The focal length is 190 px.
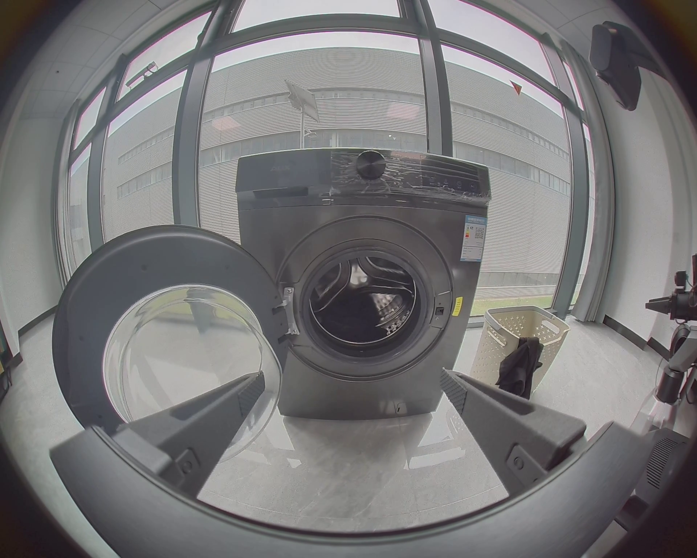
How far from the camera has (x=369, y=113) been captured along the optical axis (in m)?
0.830

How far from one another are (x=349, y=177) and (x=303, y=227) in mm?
142

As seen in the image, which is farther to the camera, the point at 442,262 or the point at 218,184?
the point at 218,184

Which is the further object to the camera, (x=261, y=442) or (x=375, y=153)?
(x=261, y=442)

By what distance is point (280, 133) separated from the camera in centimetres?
86.6

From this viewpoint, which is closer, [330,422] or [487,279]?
[330,422]

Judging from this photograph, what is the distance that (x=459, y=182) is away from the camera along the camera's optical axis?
354mm

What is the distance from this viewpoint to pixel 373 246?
412 mm

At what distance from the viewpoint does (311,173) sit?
349mm

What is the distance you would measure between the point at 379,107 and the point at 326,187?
92.4 cm

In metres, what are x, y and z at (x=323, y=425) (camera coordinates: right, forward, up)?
(-0.090, 0.578, -0.535)

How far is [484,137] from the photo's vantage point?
32.02 inches

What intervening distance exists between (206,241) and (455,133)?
1.258m

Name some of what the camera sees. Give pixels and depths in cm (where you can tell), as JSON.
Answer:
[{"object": "washing machine", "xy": [363, 197], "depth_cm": 36.8}, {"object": "laundry basket", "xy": [508, 335], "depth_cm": 52.7}, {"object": "door", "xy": [94, 290]}]

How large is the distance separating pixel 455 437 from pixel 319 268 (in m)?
0.742

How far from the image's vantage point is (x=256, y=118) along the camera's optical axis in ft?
2.723

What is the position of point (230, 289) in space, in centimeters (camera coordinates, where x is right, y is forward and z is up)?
(-20.2, 29.3, -1.8)

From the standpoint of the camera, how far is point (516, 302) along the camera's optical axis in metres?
1.182
